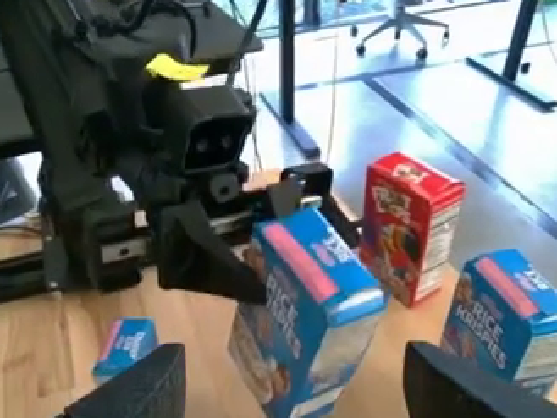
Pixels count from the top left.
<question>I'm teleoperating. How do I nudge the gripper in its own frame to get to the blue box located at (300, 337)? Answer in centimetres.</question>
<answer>Move 1.5 centimetres to the right, 7.7 centimetres down and 15.9 centimetres forward.</answer>
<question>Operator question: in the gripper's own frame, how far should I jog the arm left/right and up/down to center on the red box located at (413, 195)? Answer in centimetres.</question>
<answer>The sideways and vertical offset from the gripper's axis to the red box located at (413, 195) is 12.4 centimetres to the right and 4.6 centimetres down.</answer>
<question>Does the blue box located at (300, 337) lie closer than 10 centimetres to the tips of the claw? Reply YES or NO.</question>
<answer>NO</answer>
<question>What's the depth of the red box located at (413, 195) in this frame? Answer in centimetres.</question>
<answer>45.3 centimetres or so.</answer>
